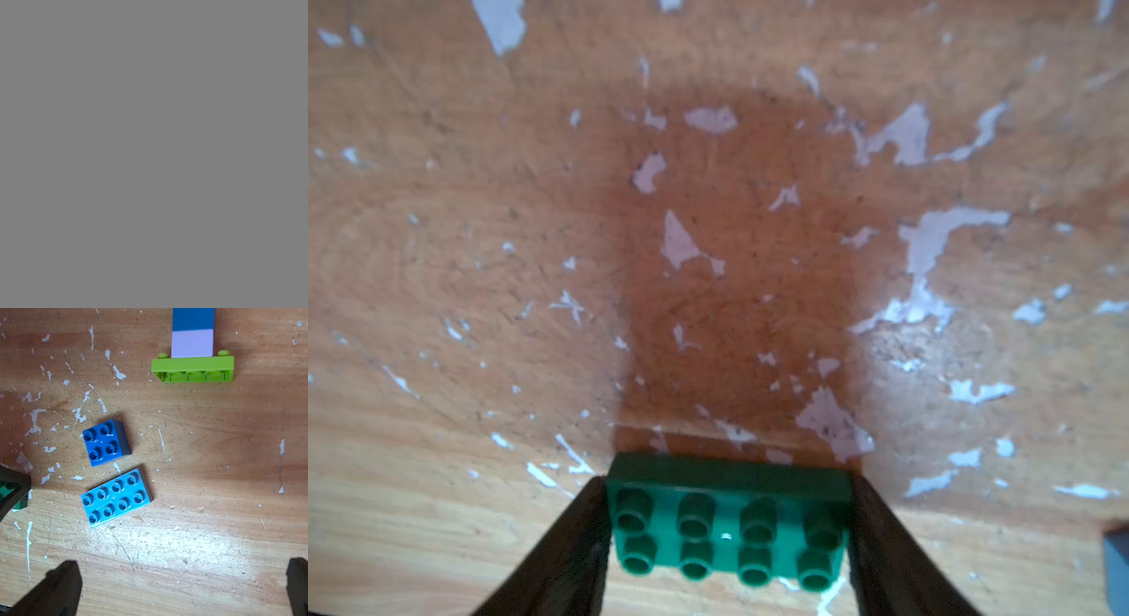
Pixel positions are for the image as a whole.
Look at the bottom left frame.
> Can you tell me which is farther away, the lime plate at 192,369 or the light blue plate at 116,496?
light blue plate
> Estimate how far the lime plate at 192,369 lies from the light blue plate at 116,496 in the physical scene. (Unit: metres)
0.124
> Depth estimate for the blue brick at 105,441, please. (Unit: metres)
0.194
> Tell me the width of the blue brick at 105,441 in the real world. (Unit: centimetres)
3.7
